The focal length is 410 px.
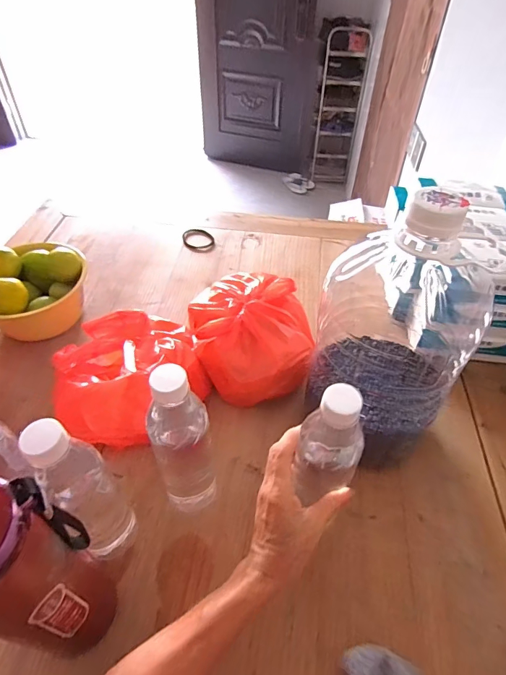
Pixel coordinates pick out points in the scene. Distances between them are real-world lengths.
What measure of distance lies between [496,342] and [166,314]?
538 millimetres

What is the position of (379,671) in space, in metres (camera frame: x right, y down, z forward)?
(0.114, 0.299, 0.368)

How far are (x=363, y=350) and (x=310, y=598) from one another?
306 mm

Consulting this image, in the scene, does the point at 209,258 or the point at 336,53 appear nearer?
the point at 209,258

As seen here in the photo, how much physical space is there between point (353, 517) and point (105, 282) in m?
0.59

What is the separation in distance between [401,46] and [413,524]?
165.9 centimetres

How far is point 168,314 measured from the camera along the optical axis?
2.404ft

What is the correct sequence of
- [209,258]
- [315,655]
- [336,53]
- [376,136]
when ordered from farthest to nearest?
[336,53] → [376,136] → [209,258] → [315,655]

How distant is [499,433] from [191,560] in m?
0.44

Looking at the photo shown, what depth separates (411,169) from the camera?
4.255 feet

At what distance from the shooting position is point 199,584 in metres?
0.44

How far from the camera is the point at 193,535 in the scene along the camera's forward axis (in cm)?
47.7

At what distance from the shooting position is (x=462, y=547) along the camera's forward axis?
473 millimetres

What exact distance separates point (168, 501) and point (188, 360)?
0.600 feet

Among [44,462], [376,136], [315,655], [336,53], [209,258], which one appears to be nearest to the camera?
[44,462]

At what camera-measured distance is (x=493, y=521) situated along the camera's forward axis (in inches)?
19.23

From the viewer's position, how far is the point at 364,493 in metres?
0.51

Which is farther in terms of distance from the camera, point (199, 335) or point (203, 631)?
point (199, 335)

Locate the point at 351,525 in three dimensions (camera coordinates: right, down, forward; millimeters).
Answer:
(118, 224, 490)

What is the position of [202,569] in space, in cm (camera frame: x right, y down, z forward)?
(-5.5, 25.5, 45.1)

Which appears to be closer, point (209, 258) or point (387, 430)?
point (387, 430)

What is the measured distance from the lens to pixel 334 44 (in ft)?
7.47

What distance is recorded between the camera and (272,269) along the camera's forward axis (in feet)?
2.69
